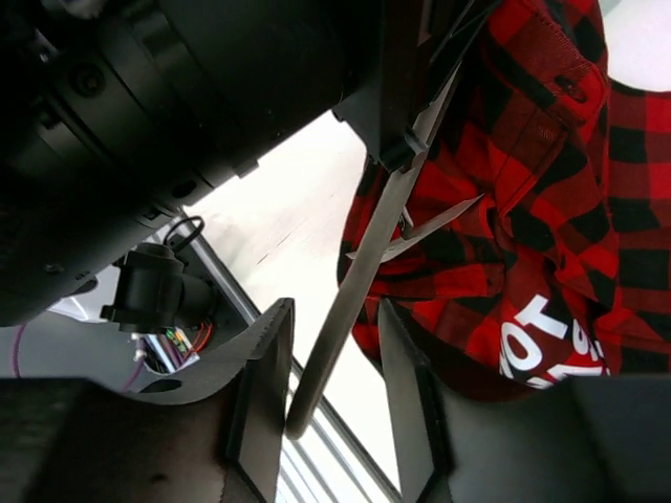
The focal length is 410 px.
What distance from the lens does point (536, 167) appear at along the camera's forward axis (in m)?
0.221

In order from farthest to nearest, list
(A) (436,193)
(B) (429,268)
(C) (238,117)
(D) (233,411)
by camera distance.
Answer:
(B) (429,268) → (A) (436,193) → (C) (238,117) → (D) (233,411)

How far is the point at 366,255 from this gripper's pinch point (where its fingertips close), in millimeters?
24

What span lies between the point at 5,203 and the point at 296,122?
0.065 m

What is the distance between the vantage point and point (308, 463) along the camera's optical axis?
426mm

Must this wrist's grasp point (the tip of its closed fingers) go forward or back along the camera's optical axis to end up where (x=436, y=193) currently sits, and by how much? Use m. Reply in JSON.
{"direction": "forward", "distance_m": 0.123}

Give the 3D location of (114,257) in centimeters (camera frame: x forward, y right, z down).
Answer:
(10.7, -5.9, 0.0)

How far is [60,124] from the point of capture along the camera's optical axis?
0.264 feet

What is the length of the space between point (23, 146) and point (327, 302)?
1.286 ft

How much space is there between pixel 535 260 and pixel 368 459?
25.9cm

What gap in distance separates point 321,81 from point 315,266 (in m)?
0.386

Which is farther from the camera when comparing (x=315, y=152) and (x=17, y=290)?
(x=315, y=152)

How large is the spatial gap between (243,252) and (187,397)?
459mm

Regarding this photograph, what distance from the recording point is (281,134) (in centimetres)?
10.4

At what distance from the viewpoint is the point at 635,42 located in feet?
1.397

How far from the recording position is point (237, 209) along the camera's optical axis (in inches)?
20.98

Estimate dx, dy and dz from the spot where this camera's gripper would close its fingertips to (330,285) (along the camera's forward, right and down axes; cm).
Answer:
(31.7, -0.9, 1.4)

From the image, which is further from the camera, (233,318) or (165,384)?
(233,318)

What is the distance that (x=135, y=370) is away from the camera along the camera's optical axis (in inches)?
20.24

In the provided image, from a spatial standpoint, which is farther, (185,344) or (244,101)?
(185,344)

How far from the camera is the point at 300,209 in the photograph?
1.650 feet

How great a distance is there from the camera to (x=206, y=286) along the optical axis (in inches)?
19.12

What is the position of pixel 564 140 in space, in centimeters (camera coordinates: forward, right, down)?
(20.5, 11.3, -5.8)

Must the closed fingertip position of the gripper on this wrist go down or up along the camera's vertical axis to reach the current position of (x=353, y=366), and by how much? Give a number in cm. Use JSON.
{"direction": "down", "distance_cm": 9.8}

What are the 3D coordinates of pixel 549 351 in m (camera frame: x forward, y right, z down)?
(0.300, 0.154, 0.070)

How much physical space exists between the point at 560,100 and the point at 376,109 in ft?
0.413

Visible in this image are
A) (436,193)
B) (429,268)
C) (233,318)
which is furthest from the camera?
(233,318)
